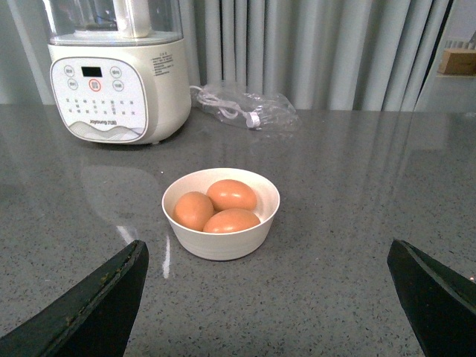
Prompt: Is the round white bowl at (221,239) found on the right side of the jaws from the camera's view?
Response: No

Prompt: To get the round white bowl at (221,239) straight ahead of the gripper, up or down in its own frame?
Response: Down

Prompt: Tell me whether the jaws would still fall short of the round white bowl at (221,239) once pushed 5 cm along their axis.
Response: Yes

